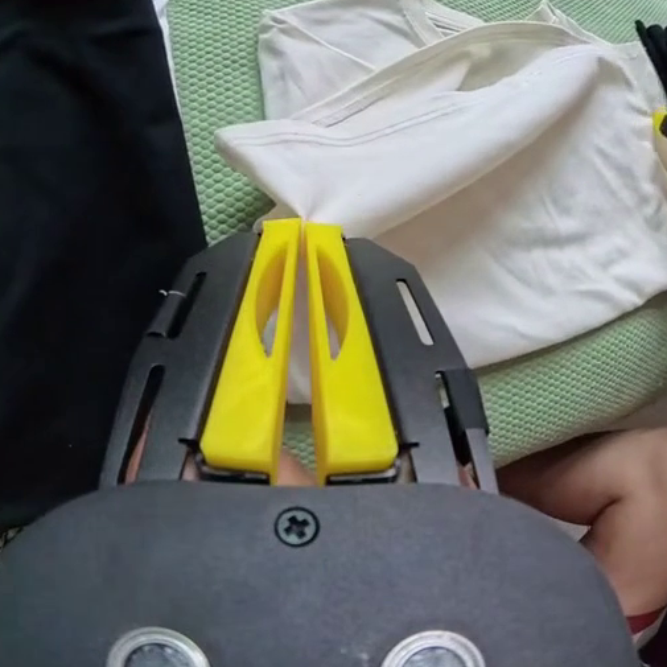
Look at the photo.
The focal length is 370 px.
- How far is the spot at x=598, y=15 from where the picture was taken? Measure in inches.
= 11.4
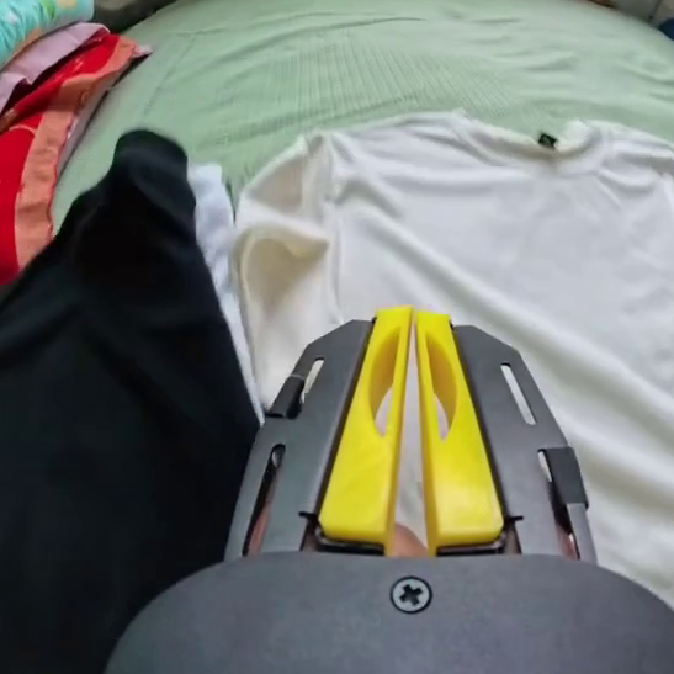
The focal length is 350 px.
- How far is the spot at x=127, y=420 from where the picture was taken? Measure in inches.
= 6.4
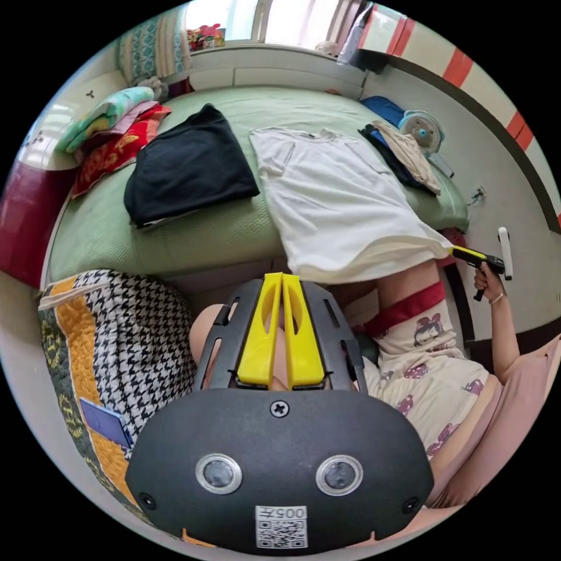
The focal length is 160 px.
- How far is the spot at x=428, y=318 from where the picture was taken? Measure in inches.
= 10.6
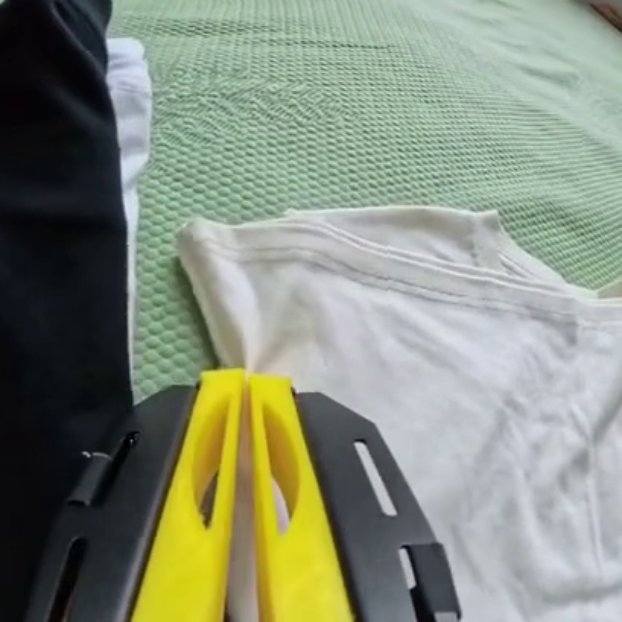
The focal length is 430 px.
- How far is the spot at x=409, y=297 from where the picture was taken? Measure in inches.
= 9.6
